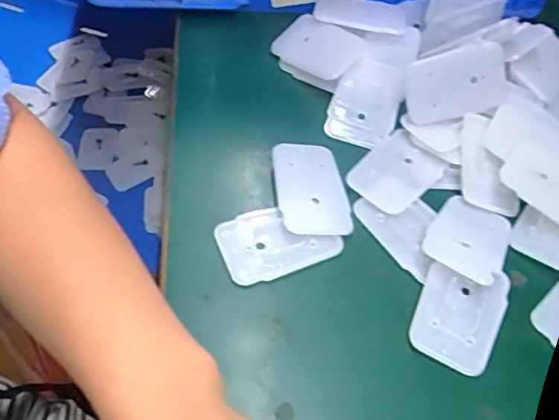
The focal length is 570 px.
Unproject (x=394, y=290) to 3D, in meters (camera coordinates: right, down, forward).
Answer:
(0.064, 0.045, 0.322)

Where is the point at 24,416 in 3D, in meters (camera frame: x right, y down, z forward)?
(-0.177, 0.144, 0.401)

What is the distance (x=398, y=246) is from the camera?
34.3 centimetres

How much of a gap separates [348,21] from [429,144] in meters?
0.12

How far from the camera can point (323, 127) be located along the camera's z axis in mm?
399

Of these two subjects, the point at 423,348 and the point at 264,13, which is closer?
the point at 423,348

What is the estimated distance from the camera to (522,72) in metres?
0.41

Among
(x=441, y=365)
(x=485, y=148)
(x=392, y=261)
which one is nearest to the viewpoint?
(x=441, y=365)

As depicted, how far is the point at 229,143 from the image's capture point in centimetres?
49.8

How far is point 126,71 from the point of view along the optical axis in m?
0.80

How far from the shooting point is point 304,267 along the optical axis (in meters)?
0.33

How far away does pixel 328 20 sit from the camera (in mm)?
432

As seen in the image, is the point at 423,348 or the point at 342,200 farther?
the point at 342,200

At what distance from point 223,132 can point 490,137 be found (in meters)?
0.22

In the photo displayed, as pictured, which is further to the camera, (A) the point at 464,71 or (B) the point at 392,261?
(A) the point at 464,71

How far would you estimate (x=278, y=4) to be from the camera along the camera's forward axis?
18.56 inches

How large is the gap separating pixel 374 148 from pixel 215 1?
181 millimetres

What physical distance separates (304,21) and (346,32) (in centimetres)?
3.7

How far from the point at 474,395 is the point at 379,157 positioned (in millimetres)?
160

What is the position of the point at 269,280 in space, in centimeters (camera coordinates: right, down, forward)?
(-0.6, 4.0, 32.7)

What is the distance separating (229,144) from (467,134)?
0.674 feet

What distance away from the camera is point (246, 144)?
1.614ft

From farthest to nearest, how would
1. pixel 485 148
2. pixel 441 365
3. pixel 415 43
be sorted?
pixel 415 43, pixel 485 148, pixel 441 365
